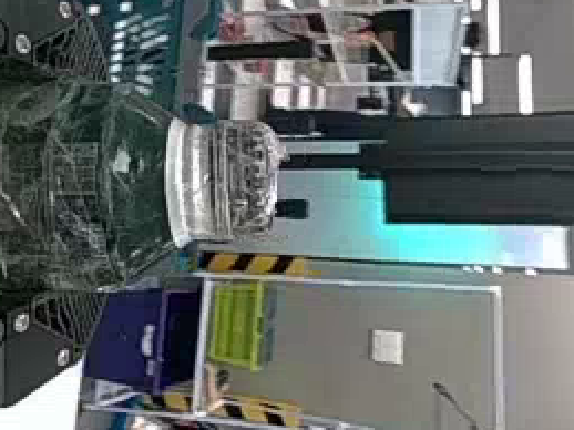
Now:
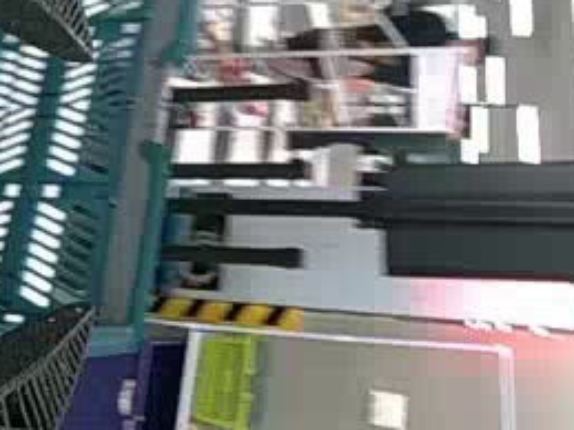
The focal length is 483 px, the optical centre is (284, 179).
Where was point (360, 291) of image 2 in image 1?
[362, 239]
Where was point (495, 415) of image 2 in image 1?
[487, 348]
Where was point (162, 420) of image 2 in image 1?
[180, 359]
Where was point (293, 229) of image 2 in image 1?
[297, 181]
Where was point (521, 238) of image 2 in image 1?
[514, 184]
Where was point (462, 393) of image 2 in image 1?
[457, 329]
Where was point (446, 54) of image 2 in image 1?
[444, 8]
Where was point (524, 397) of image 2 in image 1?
[514, 332]
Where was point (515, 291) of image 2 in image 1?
[507, 235]
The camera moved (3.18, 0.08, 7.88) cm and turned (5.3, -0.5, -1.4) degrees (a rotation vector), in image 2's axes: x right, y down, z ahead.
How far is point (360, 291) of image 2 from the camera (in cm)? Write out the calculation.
In image 1: (362, 239)
Lens distortion: small
Corrected for the turn = (362, 239) rotated by (-5.3, 0.5, 1.4) degrees = (366, 287)
Shift in x = 366 - 360 = 6 px, too small to triangulate
Depth ≈ 205.5 cm
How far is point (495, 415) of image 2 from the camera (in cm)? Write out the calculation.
In image 1: (487, 348)
Lens distortion: small
Corrected for the turn = (487, 348) rotated by (-5.3, 0.5, 1.4) degrees = (495, 406)
Shift in y = 406 - 415 = -9 px, too small to triangulate
Depth ≈ 175.6 cm
